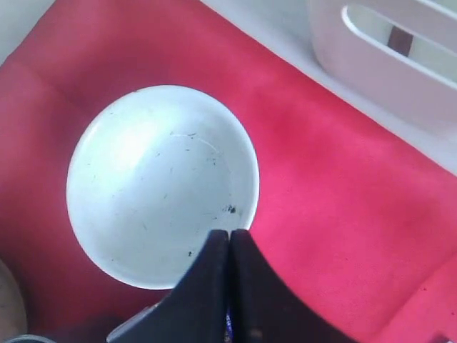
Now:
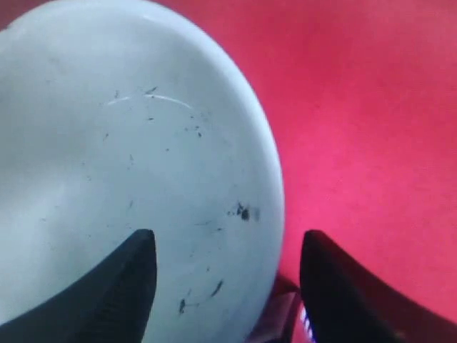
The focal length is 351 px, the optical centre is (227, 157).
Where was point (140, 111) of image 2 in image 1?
[182, 144]
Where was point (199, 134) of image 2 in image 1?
[214, 163]
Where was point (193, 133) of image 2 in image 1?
[210, 162]
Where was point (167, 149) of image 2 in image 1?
[194, 168]
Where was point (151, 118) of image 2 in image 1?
[188, 149]
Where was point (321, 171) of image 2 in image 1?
[277, 194]
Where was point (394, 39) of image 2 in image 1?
[322, 135]
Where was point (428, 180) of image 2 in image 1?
[327, 207]
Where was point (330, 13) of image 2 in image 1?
[293, 116]
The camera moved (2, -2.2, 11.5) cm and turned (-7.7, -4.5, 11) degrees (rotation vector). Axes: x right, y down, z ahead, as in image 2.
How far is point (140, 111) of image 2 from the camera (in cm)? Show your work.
Same point in image 1: (182, 144)
Lens distortion: small
With the camera's turn undone = (182, 144) rotated by (7.7, 4.5, -11) degrees = (203, 103)
Parallax in x = 203 − 140 = 63 px
Pixels from centre = 203 − 227 = -24 px
Depth = (focal length × move right − pixels from centre × move ahead) / parallax = (351 × 2 − (-24) × 11.5) / 63 = (702 − (-276)) / 63 = 978 / 63 = 15.5 cm
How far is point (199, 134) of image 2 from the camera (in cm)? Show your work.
Same point in image 1: (214, 163)
Lens distortion: small
With the camera's turn undone = (214, 163) rotated by (7.7, 4.5, -11) degrees = (238, 116)
Parallax in x = 238 − 199 = 39 px
Pixels from centre = 238 − 227 = 11 px
Depth = (focal length × move right − pixels from centre × move ahead) / parallax = (351 × 2 − 11 × 11.5) / 39 = (702 − 126.5) / 39 = 575.5 / 39 = 14.8 cm
